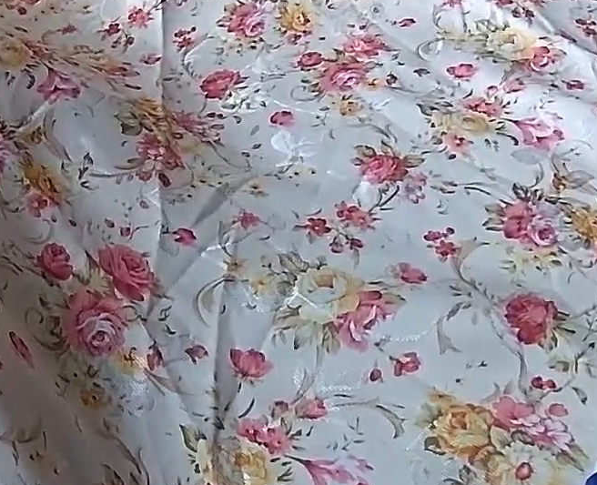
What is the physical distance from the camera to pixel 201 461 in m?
0.240

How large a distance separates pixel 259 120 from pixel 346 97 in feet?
0.153

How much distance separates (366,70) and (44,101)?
0.560ft

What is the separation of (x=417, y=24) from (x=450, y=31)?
0.81 inches

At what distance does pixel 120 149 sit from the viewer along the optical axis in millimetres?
307

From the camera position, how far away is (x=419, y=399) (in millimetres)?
243

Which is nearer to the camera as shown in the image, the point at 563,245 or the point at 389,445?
the point at 389,445

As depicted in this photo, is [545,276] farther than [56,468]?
Yes

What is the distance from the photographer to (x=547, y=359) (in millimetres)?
241

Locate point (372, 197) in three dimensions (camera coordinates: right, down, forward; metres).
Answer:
(0.033, -0.021, 0.308)

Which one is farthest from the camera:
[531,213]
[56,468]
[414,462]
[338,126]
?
[338,126]

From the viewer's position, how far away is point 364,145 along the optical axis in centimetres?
33.1

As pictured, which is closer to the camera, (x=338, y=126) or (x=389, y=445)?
(x=389, y=445)

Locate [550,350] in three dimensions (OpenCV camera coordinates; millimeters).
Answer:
(95, 40, 242)

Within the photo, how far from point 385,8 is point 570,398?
0.878 feet

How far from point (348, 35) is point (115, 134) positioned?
0.156 metres

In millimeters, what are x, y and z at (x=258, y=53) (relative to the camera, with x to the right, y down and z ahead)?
(-26, -113, 396)

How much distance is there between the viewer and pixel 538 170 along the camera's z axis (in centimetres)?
30.2

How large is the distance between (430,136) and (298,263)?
3.80 inches

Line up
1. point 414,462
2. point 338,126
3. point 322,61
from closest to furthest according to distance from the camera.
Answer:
point 414,462 < point 338,126 < point 322,61

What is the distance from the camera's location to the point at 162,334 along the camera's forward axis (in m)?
0.262

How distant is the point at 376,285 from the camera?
0.273m

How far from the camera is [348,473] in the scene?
0.758ft
